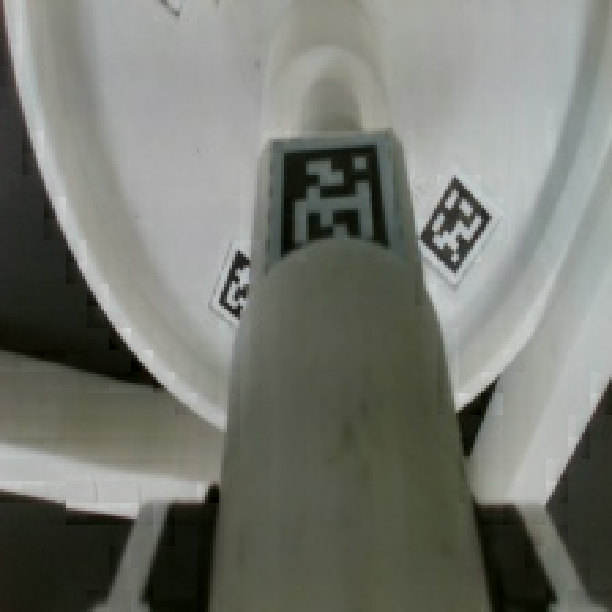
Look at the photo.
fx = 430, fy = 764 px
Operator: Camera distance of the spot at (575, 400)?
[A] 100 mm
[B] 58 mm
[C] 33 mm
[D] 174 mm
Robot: [D] 174 mm
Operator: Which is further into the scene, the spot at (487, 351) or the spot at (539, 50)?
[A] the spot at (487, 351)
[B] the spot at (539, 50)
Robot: [A] the spot at (487, 351)
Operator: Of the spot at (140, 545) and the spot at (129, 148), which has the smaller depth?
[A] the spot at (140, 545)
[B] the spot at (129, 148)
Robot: [A] the spot at (140, 545)
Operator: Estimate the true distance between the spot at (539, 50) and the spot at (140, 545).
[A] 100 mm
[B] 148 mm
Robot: [B] 148 mm
